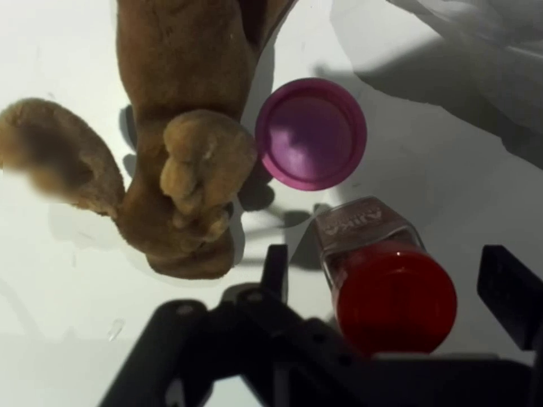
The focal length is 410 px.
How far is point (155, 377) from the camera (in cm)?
8.7
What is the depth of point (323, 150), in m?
0.190
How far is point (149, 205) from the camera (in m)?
0.177
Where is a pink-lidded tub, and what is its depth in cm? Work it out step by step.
Location: (311, 133)
Endpoints: (302, 79), (320, 190)
Span in the image = √((320 - 302)² + (190 - 79)²) = 112 px
Real span ≈ 5.0 cm
Depth = focal length × real span / span in the image = 410 × 5.0 / 112 = 18.3 cm
